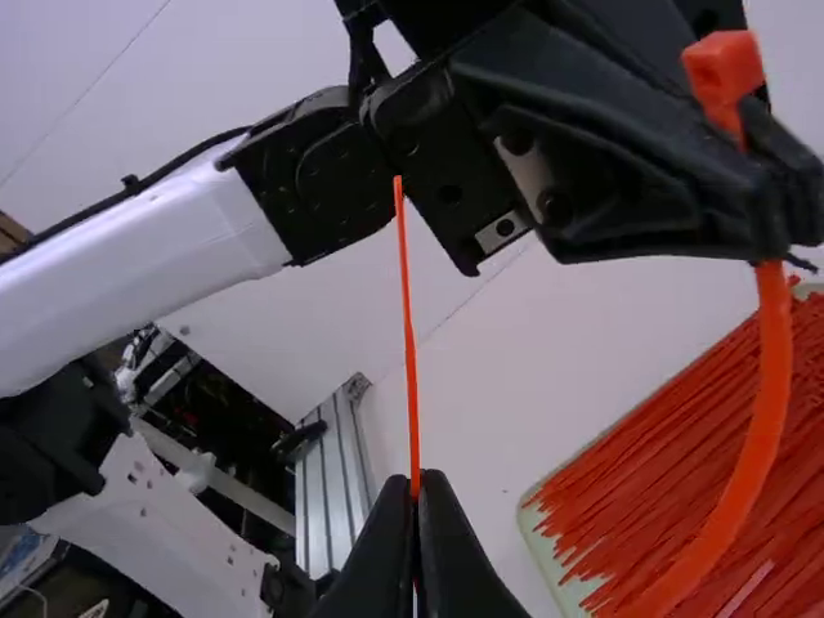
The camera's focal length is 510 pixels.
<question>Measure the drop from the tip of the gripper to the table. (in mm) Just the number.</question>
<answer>370</answer>
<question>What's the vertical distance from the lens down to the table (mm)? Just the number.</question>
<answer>434</answer>
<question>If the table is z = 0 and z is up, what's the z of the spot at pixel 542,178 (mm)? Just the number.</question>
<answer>377</answer>
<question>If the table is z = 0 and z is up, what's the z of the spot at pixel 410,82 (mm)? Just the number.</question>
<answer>416</answer>
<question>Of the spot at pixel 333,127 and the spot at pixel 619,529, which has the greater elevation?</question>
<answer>spot at pixel 333,127</answer>
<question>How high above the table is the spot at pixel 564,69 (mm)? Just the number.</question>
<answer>403</answer>
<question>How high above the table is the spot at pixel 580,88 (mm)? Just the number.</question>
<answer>400</answer>
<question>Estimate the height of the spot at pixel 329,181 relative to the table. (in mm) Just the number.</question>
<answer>400</answer>
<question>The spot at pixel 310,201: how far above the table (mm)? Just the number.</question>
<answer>400</answer>
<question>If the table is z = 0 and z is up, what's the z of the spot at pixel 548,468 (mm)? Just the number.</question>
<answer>0</answer>
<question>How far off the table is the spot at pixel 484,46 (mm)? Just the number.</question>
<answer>412</answer>
